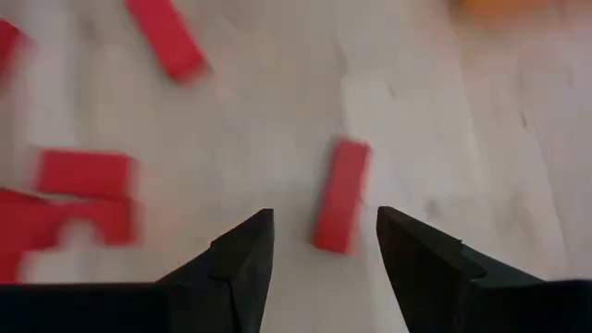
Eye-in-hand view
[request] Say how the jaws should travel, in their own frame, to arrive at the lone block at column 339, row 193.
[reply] 1.7 cm to the right; 2.8 cm down; 8.1 cm forward.
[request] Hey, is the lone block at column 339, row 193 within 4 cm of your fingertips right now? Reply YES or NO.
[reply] NO.
